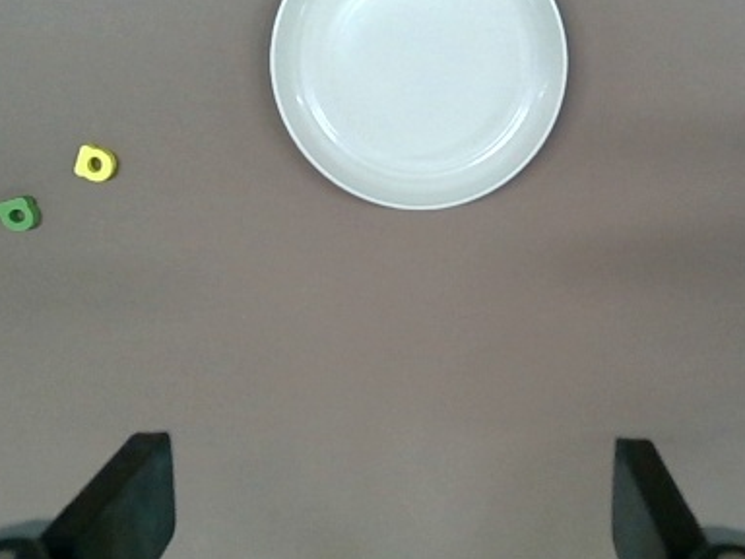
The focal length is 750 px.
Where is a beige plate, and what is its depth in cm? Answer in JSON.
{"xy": [420, 59], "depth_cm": 51.8}
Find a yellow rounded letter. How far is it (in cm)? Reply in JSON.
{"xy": [97, 164], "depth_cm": 54.3}
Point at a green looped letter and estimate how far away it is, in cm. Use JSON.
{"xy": [14, 214], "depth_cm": 54.9}
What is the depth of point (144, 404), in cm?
59.5
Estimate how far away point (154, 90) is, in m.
0.528
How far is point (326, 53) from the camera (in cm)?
51.5
